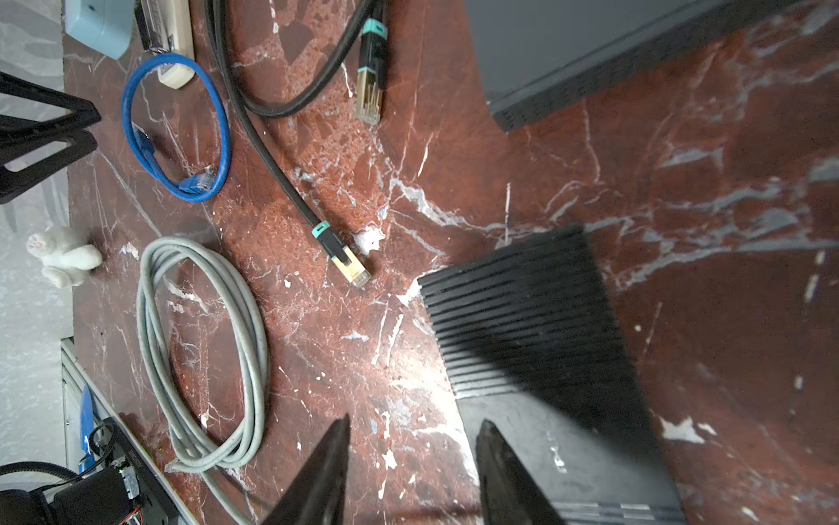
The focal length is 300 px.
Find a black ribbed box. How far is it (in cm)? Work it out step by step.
Pixel: (522, 309)
Opposite edges: (463, 425), (634, 372)
Size in pixels = sqrt((634 - 463)^2 + (425 - 372)^2) = 179 px
True size ≈ 6.5 cm
Distance from the camera = focal length * true size / size in pixels = 300 * 6.5 / 179 = 10.9 cm
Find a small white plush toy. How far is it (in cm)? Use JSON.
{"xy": [64, 254], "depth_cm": 36.8}
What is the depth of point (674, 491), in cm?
9.1
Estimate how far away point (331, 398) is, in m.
0.200
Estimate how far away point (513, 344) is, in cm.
11.1
